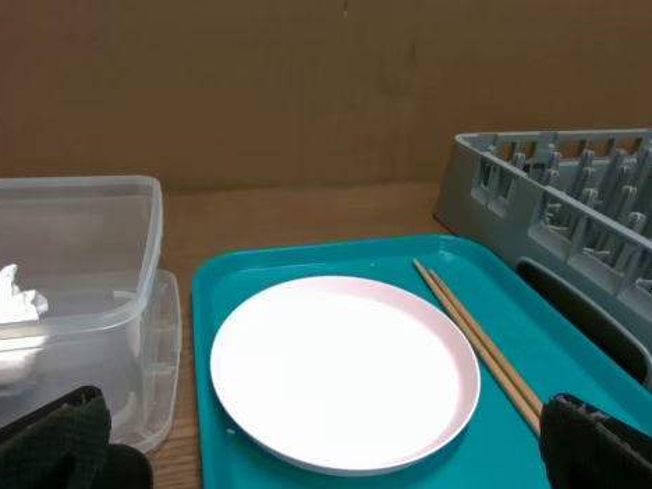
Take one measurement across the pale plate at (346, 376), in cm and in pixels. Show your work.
Actual size ≈ 18.1 cm
Edges: (212, 375), (478, 375)
Apparent size = 478 - 212 = 266 px
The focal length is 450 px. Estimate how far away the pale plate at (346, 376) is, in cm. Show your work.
Depth = focal length × actual size / apparent size = 450 × 18.1 / 266 = 30.6 cm
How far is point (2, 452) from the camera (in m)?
0.065
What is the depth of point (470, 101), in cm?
64.0
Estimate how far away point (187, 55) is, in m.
0.515
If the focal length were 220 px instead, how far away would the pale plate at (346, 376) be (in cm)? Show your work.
Depth = focal length × actual size / apparent size = 220 × 18.1 / 266 = 15.0 cm
